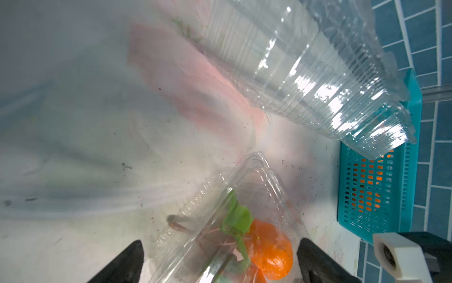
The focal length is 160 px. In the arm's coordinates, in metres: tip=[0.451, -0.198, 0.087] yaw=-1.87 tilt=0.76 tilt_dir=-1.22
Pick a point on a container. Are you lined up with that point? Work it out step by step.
Container: pixel (377, 184)
Where the gripper would land, going straight down: (177, 204)
Error right in the image ≈ 0.393 m
Error up in the image ≈ -0.025 m (measured parallel to the ground, though from here the point appears above the landing spot)
Image right, in the arm's axes = (cos(yaw), sin(yaw)) = (cos(-1.87), sin(-1.87)) = (-0.295, -0.956)
Image up, in the arm's axes = (-sin(yaw), cos(yaw)) = (0.956, -0.295)
Move = error right * image right + error up * image up = 0.393 * (-0.295, -0.956) + (-0.025) * (0.956, -0.295) = (-0.140, -0.368) m
Goal = tip + move = (0.451, -0.198) + (-0.140, -0.368) = (0.311, -0.566) m
Length of the move = sqrt((-0.140)^2 + (-0.368)^2) = 0.394 m
Lined up (within 0.02 m)? 0.394 >= 0.02, so no
